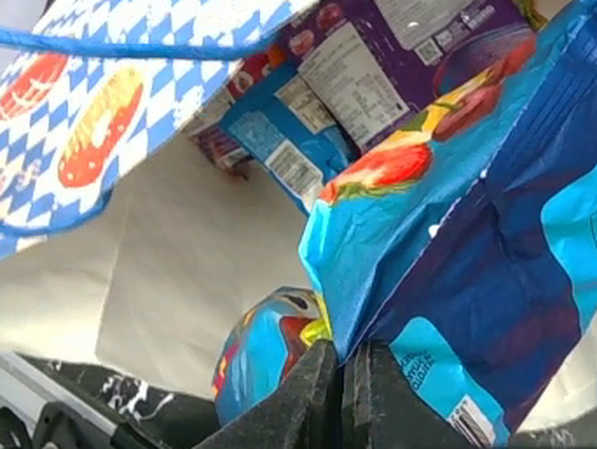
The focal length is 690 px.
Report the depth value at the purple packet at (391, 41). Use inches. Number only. 15.3
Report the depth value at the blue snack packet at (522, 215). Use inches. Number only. 5.8
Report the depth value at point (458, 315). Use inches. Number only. 5.6
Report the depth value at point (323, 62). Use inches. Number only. 15.7
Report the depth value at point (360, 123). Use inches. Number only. 16.1
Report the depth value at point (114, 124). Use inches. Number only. 8.8
